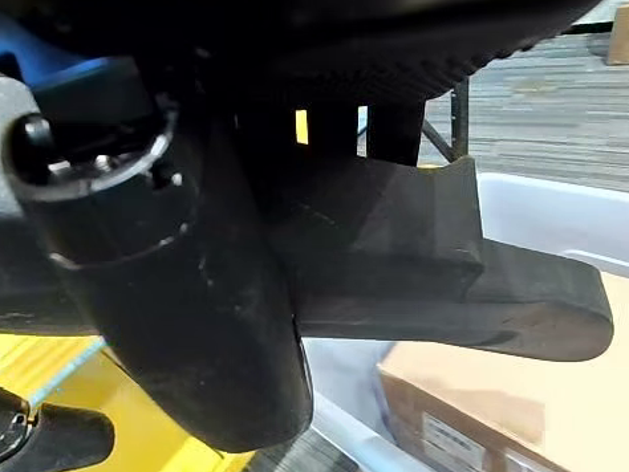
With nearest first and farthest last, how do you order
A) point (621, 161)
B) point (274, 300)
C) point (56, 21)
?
point (56, 21) → point (274, 300) → point (621, 161)

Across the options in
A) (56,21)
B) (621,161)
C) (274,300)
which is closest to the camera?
(56,21)

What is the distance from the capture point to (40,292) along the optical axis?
68 millimetres

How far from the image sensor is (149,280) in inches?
2.24

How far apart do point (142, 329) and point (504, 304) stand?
2.67 inches

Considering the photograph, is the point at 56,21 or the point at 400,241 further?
the point at 400,241

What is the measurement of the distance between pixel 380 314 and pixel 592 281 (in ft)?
0.174

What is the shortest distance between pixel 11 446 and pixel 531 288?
153 millimetres

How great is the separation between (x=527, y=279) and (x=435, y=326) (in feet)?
0.070

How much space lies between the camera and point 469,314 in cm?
8.1

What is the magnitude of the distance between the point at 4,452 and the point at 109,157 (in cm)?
12.3

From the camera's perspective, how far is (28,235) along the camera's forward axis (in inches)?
2.37

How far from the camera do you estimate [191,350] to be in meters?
0.065

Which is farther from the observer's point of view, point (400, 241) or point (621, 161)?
point (621, 161)

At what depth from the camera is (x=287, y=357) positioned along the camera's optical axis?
7.2 centimetres

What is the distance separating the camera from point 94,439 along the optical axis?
136 mm

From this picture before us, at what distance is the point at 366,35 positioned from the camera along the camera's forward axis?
5.5 cm

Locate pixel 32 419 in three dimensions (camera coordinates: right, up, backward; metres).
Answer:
(-0.092, -0.060, -0.123)

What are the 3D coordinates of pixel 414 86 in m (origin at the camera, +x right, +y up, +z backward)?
(0.017, 0.025, -0.070)

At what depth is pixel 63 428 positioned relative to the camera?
0.420ft

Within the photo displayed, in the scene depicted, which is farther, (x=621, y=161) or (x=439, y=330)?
(x=621, y=161)

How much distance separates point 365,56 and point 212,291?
4.0cm

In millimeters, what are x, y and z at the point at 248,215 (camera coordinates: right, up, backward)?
(-11, 3, -63)
